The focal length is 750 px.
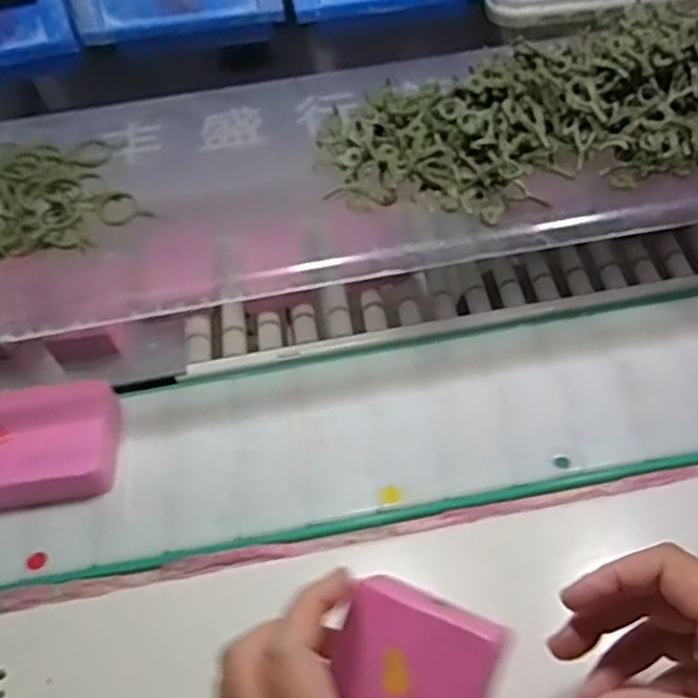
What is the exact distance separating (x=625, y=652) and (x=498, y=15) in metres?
0.400

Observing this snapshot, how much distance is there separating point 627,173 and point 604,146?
0.063ft

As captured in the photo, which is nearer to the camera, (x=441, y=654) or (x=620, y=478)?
(x=441, y=654)

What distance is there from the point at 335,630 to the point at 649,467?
0.202m

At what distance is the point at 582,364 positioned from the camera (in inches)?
17.40

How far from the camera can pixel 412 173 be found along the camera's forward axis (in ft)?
1.358

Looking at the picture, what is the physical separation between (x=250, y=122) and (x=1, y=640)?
31.6cm

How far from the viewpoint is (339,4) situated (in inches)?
19.41

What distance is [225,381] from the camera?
1.568 ft

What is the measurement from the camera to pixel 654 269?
49.9 centimetres

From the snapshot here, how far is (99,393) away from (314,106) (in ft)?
0.694

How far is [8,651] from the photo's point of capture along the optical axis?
0.389 m

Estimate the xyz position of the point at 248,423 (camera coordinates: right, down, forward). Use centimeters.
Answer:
(-5.7, 4.5, 45.0)

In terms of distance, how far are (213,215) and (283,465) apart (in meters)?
0.142

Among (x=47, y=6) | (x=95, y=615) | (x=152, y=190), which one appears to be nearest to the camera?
(x=95, y=615)

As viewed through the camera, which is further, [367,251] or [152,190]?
[152,190]

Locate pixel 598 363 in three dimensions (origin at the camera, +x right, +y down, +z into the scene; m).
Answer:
(0.151, 0.008, 0.441)

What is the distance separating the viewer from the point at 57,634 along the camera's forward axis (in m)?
0.391

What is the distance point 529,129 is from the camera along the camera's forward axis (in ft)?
1.367

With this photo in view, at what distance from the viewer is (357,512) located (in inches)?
16.01

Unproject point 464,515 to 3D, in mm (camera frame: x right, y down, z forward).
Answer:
(63, 91, 397)

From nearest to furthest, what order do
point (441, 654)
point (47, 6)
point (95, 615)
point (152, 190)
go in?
point (441, 654) → point (95, 615) → point (152, 190) → point (47, 6)

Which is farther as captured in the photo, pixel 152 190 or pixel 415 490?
pixel 152 190
